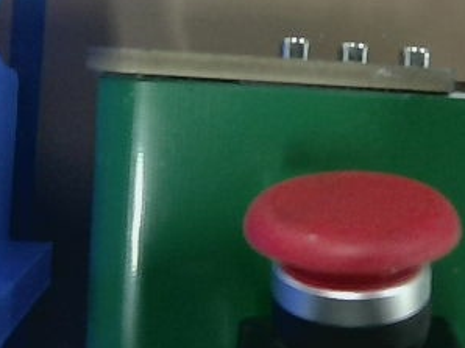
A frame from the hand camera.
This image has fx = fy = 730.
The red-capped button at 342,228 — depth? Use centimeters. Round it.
~13 cm
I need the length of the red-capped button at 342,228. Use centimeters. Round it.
~4 cm
